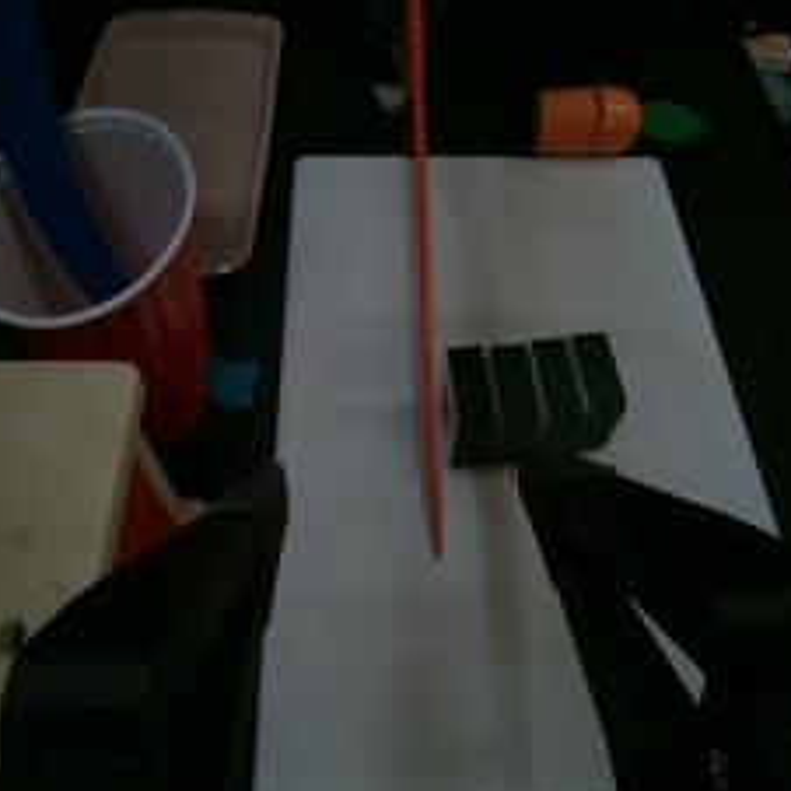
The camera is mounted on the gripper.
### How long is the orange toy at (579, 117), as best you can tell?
8.2 centimetres

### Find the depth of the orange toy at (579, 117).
39.8 centimetres

